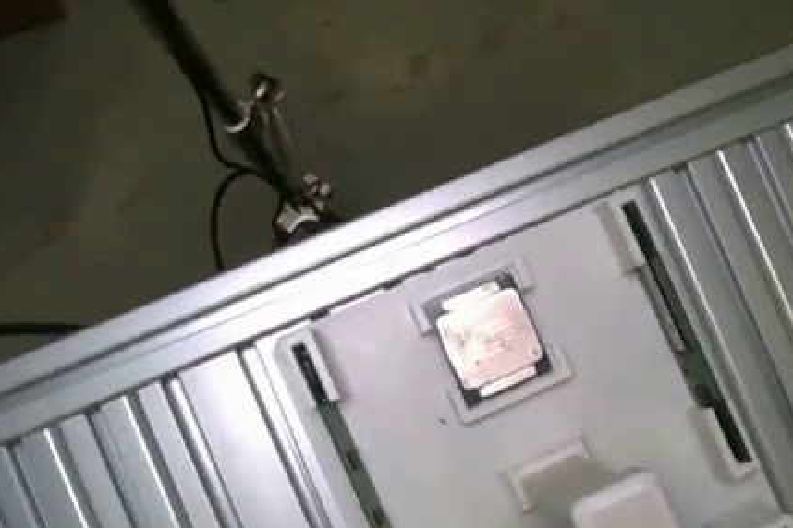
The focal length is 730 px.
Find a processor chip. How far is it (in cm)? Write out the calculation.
Pixel: (490, 340)
Edge pixels: (468, 290), (510, 387)
Size in pixels = sqrt((510 - 468)^2 + (387 - 290)^2) = 106 px
Actual size ≈ 5.0 cm
Distance from the camera = focal length * actual size / size in pixels = 730 * 5.0 / 106 = 34.4 cm
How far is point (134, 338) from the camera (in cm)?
35.7
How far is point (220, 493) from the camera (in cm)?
35.4
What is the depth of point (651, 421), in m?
0.361
